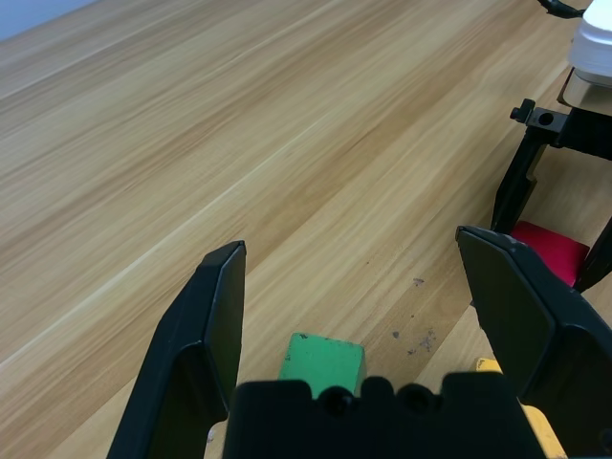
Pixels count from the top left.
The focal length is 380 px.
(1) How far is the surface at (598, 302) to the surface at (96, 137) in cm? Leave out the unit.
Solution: 45.1
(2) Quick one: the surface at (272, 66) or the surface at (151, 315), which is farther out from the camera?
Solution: surface at (272, 66)
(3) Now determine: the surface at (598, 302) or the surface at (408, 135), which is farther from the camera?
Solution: surface at (408, 135)
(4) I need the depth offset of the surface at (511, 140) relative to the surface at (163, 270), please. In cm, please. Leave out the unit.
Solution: 4.8
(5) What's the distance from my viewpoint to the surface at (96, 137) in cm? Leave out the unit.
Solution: 38.5
